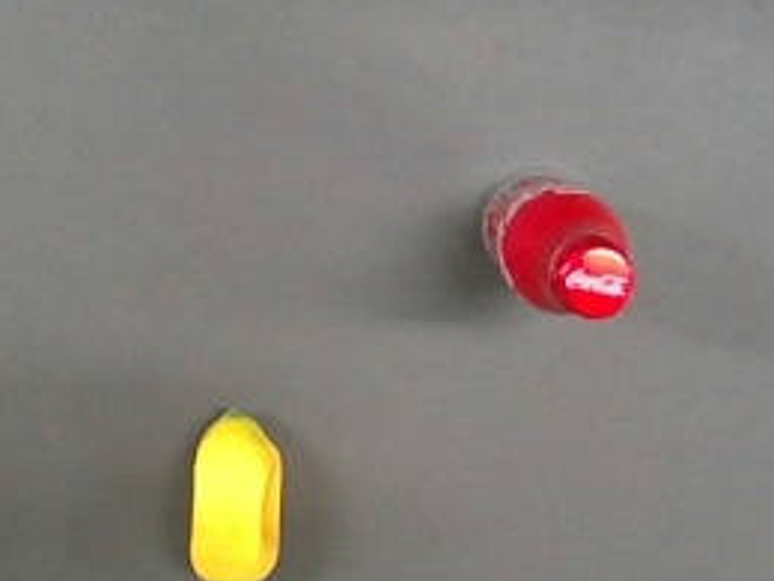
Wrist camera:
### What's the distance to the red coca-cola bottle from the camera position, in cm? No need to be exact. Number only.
47

